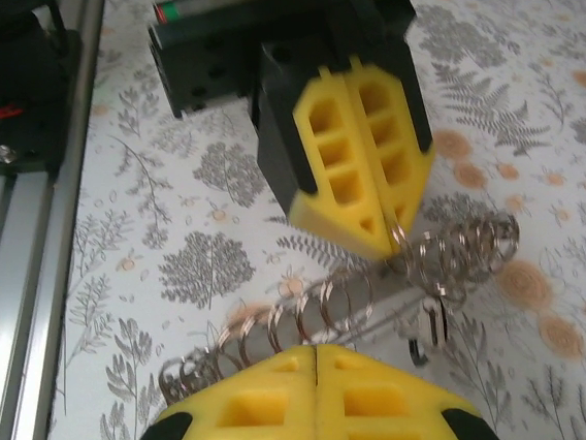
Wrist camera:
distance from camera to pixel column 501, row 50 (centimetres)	48.5
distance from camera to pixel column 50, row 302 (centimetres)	26.2
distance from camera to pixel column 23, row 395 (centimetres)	22.8
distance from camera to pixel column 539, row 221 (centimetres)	32.3
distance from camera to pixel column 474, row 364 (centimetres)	25.0
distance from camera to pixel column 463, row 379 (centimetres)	24.4
